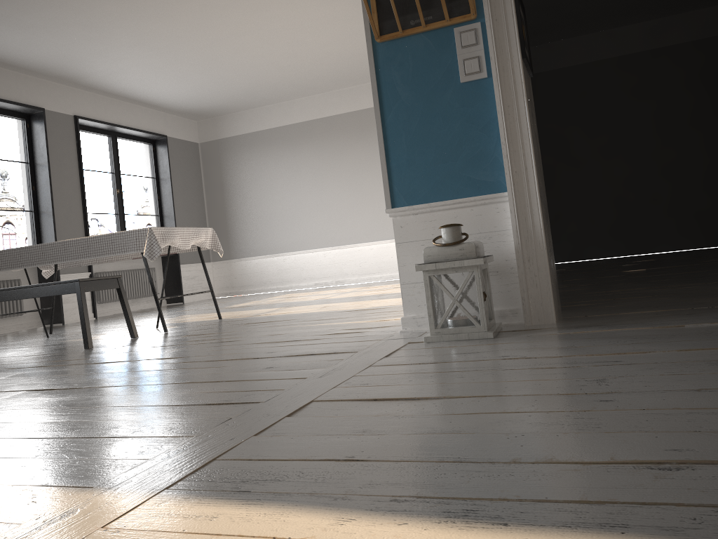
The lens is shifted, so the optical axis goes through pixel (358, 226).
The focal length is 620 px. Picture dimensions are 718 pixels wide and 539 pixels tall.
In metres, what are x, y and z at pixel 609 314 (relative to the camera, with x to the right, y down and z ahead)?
(1.12, 0.39, 2.77)

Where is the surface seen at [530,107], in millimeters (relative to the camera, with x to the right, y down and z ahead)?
(792, -554, 2864)

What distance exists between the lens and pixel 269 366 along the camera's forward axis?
7.98 ft

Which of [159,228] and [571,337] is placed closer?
[571,337]

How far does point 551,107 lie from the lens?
8482mm

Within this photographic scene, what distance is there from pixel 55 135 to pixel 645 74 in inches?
297

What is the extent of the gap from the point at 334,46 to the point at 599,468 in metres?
7.18

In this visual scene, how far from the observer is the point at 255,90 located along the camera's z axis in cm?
914

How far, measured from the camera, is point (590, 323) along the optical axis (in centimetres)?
255

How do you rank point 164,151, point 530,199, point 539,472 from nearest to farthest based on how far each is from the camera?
1. point 539,472
2. point 530,199
3. point 164,151

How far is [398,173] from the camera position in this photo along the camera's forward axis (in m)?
2.97

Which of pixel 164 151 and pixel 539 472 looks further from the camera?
pixel 164 151

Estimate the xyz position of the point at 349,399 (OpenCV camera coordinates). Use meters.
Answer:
(-0.03, 0.47, 1.69)

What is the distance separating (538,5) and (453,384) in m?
6.39

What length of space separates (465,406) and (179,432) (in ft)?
2.32

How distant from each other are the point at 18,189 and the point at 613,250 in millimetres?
44435

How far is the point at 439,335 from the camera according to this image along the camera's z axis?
2.56 metres

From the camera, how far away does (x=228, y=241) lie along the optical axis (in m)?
10.3

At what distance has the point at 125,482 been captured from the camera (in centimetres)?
120

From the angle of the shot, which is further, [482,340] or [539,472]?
[482,340]

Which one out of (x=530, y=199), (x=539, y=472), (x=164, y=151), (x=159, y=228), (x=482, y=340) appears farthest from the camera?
(x=164, y=151)

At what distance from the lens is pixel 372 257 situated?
9384mm

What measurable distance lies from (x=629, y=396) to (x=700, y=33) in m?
7.95
